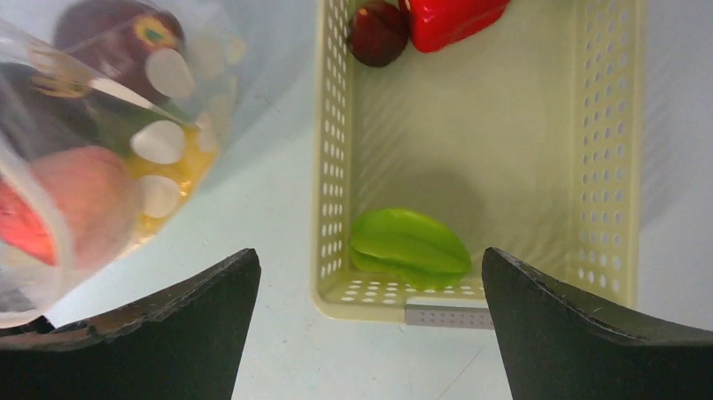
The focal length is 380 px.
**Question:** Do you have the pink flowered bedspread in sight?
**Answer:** no

**Question:** Point to the basket, then give the depth in centimeters. Not visible? Then just say "missing".
**Answer:** column 604, row 156, 27.0 cm

